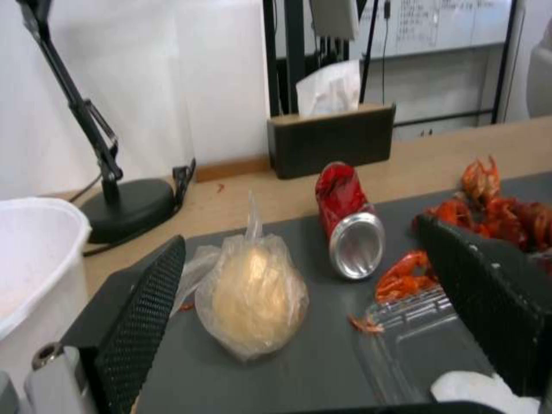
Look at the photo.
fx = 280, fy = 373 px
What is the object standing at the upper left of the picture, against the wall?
It is a black desk lamp with a round base and a jointed arm.
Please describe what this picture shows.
The picture shows a robot gripper above a table with a dark mat, on which there are a tied plastic bag with a pale round item inside, a red can, a clear plastic container and several red crayfish, with a lamp, a tissue box and a white tub nearby.
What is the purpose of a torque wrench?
A torque wrench is used to tighten a fastener to a specified torque.
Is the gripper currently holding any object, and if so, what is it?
The gripper does not appear to be holding anything.
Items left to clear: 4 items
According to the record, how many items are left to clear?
4 items
Check if the knotted bag near (253,299) is closer to camera than the can near (348,221). Yes or no?
yes
